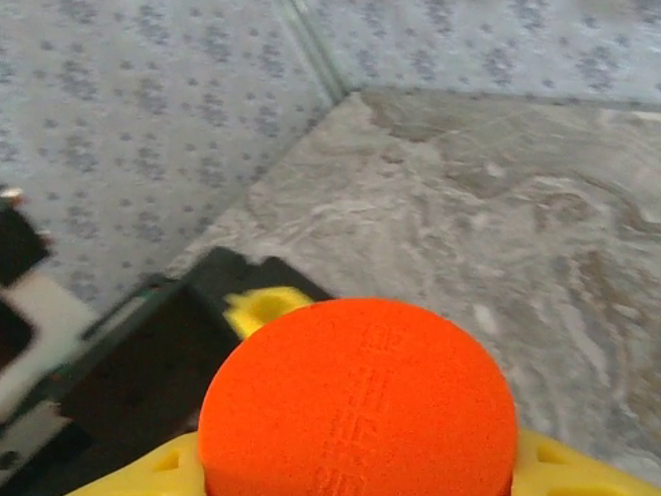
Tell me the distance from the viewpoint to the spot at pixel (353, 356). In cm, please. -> The depth is 8.9 cm.
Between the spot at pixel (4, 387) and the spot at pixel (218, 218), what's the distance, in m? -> Straight line: 0.656 m.
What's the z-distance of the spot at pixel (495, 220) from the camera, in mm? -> 465 mm, roughly.
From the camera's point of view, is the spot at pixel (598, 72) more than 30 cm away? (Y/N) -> Y.
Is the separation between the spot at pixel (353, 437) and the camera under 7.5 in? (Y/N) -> Y.
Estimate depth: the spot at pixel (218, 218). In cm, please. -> About 80.1 cm from the camera.
